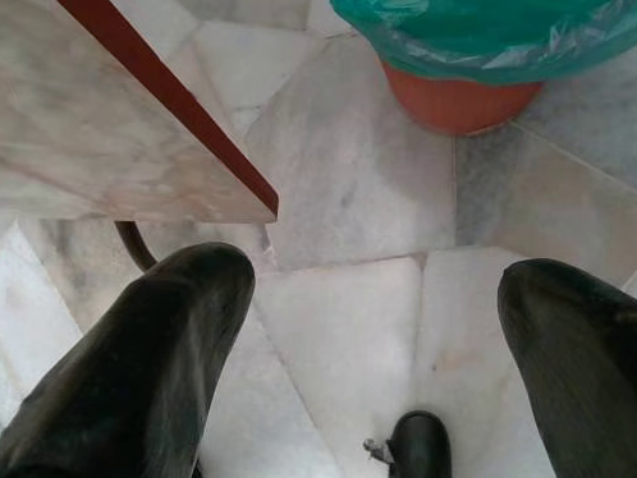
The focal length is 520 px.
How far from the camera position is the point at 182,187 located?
0.335 m

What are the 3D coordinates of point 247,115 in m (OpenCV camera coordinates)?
(-0.100, -0.175, 0.727)

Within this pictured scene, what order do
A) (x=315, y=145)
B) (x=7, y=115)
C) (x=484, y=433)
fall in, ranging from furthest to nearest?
(x=315, y=145), (x=484, y=433), (x=7, y=115)

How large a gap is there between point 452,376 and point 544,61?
387 mm

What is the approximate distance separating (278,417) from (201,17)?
1.927 feet

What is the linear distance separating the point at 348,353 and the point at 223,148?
1.361 ft

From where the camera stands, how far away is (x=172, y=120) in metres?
0.237

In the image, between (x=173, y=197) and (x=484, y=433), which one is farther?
(x=484, y=433)

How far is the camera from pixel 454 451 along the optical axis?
60.3 cm

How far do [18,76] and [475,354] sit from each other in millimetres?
558

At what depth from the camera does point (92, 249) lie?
2.426 ft

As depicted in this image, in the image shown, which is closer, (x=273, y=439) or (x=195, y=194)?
(x=195, y=194)

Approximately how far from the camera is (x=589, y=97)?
0.640m

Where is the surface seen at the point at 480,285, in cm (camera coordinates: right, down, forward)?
(20.3, 5.8, 62.9)

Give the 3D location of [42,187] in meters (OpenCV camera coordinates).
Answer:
(-0.184, -0.035, 0.345)

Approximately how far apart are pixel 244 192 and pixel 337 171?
14.02 inches

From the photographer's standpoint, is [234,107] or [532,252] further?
[234,107]

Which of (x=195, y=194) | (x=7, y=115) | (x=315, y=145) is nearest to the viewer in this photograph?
(x=7, y=115)

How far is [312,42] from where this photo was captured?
28.57 inches

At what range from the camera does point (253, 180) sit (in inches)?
13.87

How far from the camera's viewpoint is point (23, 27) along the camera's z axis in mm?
169

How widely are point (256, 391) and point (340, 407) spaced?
0.367 ft

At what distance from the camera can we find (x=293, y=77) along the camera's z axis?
72.4 centimetres
